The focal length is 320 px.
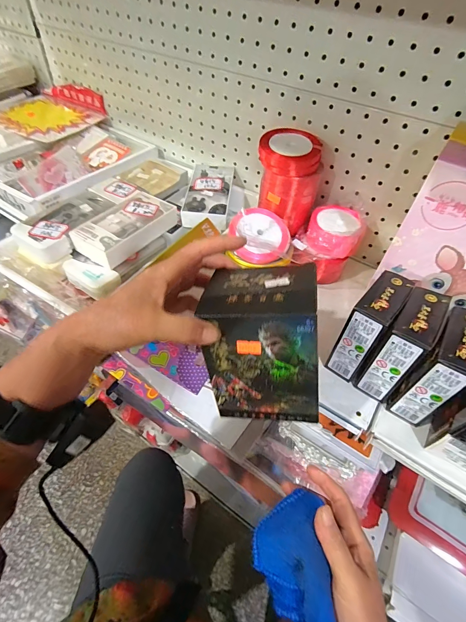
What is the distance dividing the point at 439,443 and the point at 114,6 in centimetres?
77.6

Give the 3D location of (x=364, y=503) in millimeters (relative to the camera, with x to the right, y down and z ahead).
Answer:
(227, 333, 557)

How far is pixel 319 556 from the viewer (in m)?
0.29

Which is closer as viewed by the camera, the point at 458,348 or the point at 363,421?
the point at 458,348

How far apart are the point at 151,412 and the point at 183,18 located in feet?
2.22

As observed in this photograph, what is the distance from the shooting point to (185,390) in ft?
2.15

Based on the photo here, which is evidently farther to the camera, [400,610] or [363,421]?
[400,610]

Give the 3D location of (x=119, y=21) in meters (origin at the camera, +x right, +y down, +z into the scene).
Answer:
(-0.191, -0.484, 0.536)

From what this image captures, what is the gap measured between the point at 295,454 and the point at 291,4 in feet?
2.22

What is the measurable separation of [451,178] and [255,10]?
34.1 cm

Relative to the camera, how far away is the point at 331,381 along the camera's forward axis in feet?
1.29

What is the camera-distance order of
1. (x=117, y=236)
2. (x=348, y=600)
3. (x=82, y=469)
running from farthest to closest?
(x=82, y=469) → (x=117, y=236) → (x=348, y=600)

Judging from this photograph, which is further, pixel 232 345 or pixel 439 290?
pixel 439 290

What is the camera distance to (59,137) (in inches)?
24.18

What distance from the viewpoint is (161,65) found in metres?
0.54

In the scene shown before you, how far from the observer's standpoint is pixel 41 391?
0.880ft

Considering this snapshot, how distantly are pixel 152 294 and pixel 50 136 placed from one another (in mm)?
547

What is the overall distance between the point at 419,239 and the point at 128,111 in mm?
600

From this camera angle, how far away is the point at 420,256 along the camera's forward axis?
0.37 metres

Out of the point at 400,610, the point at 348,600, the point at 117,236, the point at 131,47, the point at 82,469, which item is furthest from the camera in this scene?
the point at 82,469

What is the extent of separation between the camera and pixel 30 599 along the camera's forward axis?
83.3 cm

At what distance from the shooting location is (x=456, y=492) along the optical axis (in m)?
0.33

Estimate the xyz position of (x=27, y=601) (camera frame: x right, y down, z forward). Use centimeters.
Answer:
(-54.4, 76.6, 82.7)
